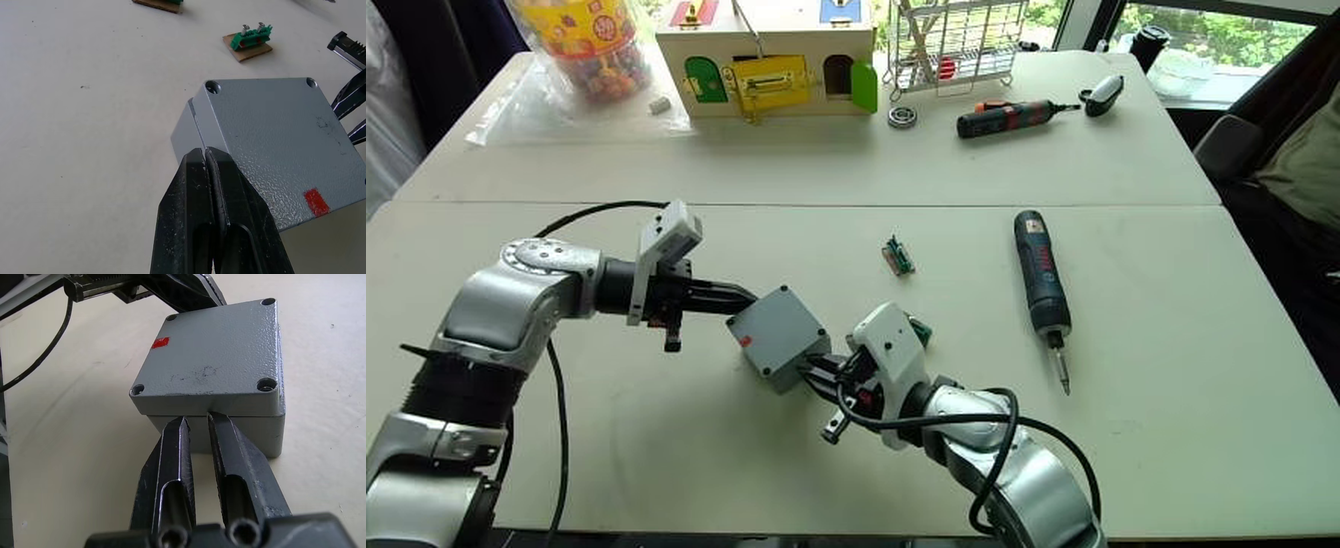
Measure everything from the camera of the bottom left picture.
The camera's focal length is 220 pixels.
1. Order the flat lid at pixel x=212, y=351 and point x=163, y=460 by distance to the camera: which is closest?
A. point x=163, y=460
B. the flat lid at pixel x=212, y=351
A.
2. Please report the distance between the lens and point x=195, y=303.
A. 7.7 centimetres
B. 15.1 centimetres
B.
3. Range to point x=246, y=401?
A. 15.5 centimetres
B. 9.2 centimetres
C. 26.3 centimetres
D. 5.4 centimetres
B.
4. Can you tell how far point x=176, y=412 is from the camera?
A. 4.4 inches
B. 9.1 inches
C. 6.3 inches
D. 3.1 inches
A.
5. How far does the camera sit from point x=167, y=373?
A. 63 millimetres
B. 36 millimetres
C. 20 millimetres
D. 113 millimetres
D.
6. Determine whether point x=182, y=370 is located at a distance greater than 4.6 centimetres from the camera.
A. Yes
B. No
A.
